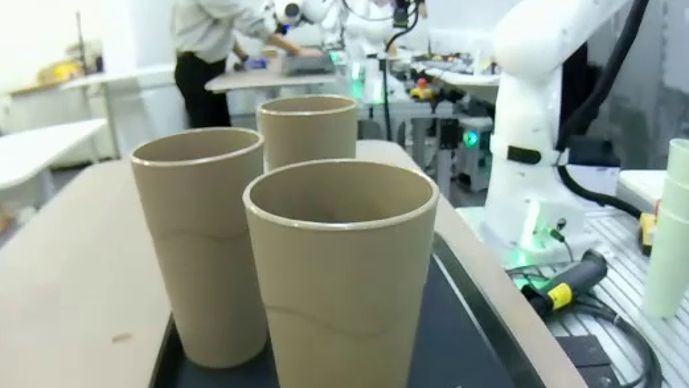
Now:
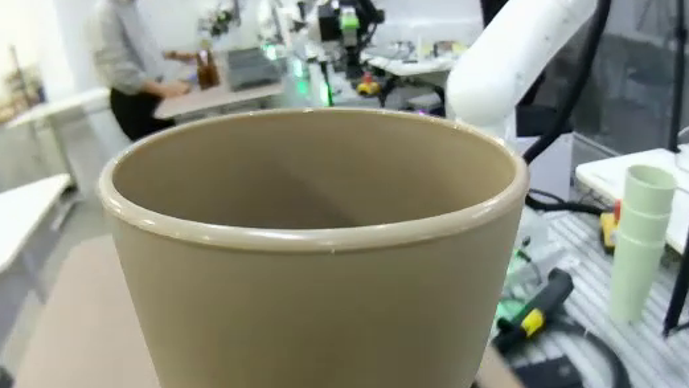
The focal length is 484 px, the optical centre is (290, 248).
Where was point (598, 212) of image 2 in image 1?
[638, 214]
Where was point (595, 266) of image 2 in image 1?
[631, 263]
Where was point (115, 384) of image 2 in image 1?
[91, 267]
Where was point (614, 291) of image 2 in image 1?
[649, 286]
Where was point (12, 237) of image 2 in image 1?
[37, 160]
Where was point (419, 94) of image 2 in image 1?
[471, 114]
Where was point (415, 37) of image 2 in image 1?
[474, 50]
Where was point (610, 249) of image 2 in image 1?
[647, 249]
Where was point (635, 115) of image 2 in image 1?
hidden
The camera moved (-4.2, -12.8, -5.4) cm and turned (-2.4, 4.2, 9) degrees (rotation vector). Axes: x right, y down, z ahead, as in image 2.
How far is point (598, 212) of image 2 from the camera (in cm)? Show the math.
In image 1: (638, 214)
Lens distortion: too large to triangulate
Depth ≈ 88.8 cm
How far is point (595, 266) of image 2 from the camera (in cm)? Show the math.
In image 1: (631, 263)
Lens distortion: too large to triangulate
Depth ≈ 79.6 cm
